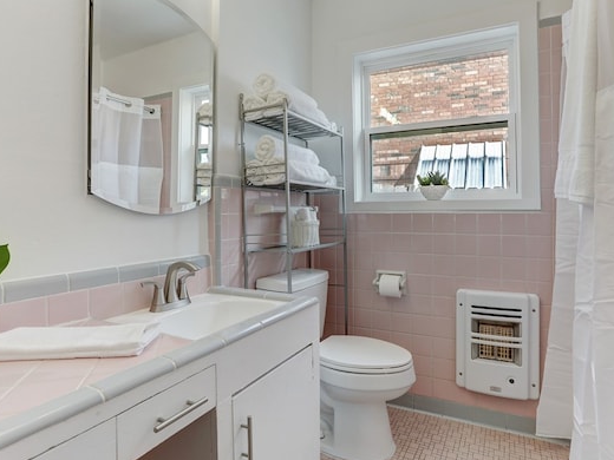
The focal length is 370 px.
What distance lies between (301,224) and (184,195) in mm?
592

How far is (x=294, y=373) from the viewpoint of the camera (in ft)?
3.93

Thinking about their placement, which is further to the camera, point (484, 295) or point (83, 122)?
point (484, 295)

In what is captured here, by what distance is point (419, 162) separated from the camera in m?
2.14

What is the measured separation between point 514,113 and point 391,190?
29.9 inches

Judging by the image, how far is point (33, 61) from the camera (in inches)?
39.4

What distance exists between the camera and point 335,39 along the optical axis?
2.22 metres

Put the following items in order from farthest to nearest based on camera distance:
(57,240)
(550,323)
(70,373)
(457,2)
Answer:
(457,2), (550,323), (57,240), (70,373)

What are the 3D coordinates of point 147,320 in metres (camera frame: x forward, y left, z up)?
(1.17, 0.49, -0.28)

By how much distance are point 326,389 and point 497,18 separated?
1.99 metres

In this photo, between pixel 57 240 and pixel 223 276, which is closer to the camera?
pixel 57 240

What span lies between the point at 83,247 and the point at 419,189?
1617mm

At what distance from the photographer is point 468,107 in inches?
79.6

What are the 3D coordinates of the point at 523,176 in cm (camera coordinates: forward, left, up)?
(178, -107, 27)

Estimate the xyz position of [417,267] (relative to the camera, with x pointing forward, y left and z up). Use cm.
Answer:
(200, -61, -20)

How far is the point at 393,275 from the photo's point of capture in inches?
80.5

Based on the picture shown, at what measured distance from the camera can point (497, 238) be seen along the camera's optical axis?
5.97 ft

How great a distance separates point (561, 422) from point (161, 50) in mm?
2254

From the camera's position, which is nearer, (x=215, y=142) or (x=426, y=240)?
(x=215, y=142)

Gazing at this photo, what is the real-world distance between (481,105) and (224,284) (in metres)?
1.65

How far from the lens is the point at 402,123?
7.17ft

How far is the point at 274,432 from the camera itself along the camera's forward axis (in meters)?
1.10

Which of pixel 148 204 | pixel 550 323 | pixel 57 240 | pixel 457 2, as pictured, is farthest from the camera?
pixel 457 2
